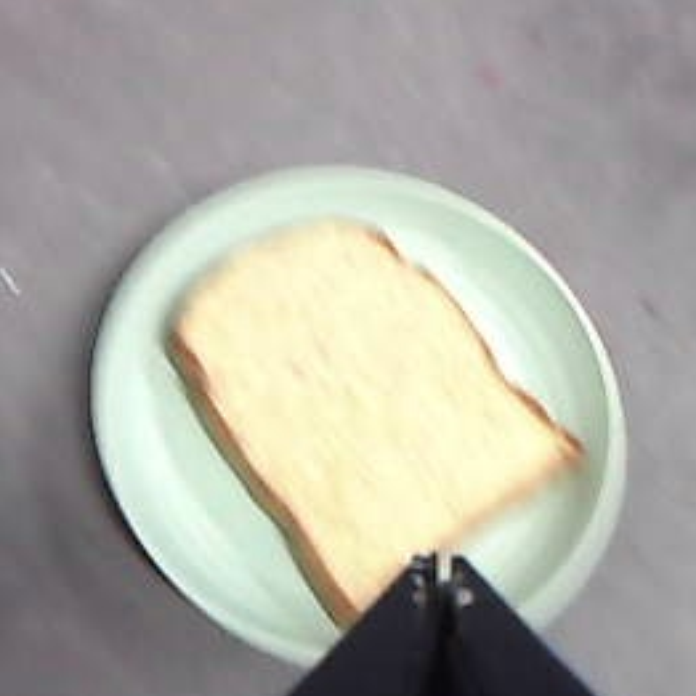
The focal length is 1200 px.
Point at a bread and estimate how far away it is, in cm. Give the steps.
Location: (357, 399)
Edges: (255, 245), (461, 539)
Size in the image = √((461 − 255)² + (539 − 245)²) = 359 px
Physical size ≈ 14.4 cm
Depth = focal length × physical size / size in the image = 1200 × 14.4 / 359 = 48.1 cm
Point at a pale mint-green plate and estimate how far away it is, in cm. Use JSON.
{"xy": [192, 511], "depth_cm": 44.0}
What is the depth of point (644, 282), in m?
0.535
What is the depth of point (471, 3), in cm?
58.3
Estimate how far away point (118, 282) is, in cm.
48.0
